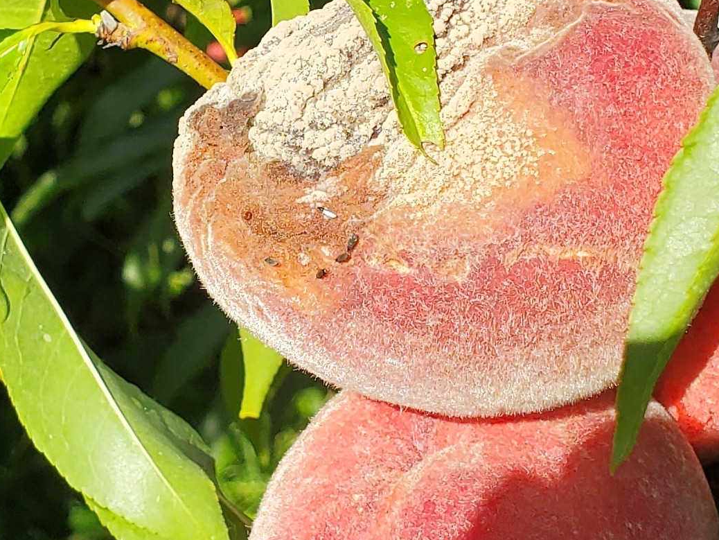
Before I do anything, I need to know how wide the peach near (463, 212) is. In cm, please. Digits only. 6.6
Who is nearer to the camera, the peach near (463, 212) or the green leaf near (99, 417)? peach
